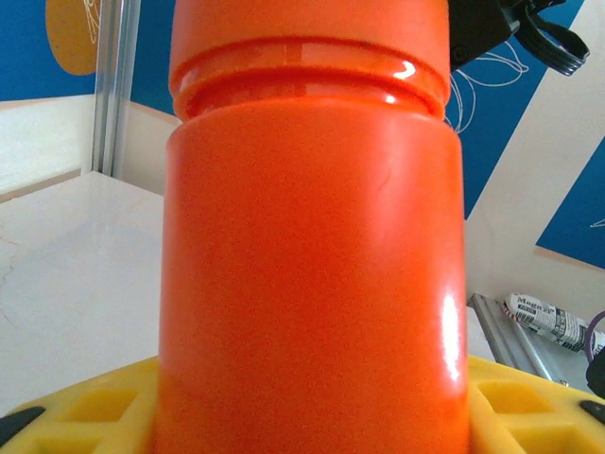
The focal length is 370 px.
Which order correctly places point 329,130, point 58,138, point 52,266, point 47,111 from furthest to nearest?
point 58,138, point 47,111, point 52,266, point 329,130

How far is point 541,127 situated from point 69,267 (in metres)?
0.677

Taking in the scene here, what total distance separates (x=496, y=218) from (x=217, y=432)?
0.666m

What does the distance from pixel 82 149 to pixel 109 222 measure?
8.06 inches

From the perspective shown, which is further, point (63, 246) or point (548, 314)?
point (548, 314)

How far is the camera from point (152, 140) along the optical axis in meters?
0.672

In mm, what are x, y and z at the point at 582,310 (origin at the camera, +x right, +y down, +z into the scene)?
(496, 149, 652)

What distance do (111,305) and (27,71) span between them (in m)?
0.343

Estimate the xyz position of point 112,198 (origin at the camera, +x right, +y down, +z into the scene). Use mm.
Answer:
(-306, -45, 592)

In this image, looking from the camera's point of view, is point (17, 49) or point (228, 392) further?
point (17, 49)

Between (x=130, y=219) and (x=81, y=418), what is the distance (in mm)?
537

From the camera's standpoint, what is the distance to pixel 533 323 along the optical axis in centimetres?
59.6

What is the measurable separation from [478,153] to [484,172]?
33 millimetres

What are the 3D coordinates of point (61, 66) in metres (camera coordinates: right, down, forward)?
(-0.352, -0.233, 0.537)

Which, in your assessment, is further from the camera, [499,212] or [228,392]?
[499,212]

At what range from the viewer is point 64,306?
371mm

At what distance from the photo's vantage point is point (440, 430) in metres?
0.053

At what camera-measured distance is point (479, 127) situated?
1.893 ft

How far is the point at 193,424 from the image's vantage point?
53 millimetres

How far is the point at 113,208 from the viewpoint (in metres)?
0.564

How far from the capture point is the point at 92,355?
33.3cm

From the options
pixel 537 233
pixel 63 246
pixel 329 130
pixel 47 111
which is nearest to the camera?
pixel 329 130

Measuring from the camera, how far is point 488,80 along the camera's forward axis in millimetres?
551
